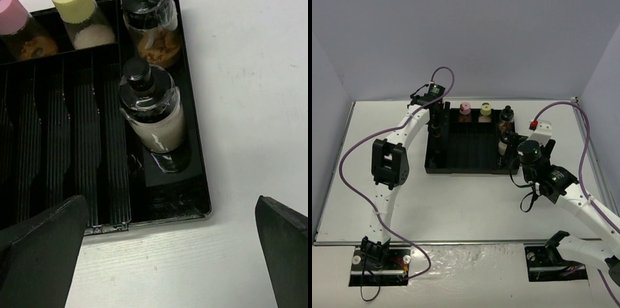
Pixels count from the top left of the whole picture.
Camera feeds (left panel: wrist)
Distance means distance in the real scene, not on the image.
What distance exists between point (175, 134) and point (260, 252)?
16.7 centimetres

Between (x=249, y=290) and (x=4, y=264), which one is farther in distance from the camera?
(x=249, y=290)

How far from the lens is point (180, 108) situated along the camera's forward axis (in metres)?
0.328

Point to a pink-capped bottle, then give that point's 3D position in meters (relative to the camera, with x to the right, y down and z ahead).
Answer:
[4,14], at (-0.182, -0.171, 0.375)

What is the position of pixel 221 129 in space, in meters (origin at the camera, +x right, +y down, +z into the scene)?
(0.089, -0.032, 0.389)

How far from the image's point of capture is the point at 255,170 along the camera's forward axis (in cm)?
36.3

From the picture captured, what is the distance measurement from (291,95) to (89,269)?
33.9cm

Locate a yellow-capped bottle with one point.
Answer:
[74, 2]

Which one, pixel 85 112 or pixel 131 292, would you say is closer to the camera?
pixel 131 292

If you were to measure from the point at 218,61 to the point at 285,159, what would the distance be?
168 mm

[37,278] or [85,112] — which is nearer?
[37,278]

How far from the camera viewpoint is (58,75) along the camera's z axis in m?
0.450

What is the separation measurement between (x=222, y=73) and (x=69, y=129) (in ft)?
0.737

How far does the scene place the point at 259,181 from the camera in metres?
0.358

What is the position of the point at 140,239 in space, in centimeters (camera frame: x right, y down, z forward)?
(-1.6, 10.3, 36.1)

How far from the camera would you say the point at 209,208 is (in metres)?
0.310

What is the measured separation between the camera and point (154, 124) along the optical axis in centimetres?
31.2

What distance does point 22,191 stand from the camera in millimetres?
400

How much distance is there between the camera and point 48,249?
108mm
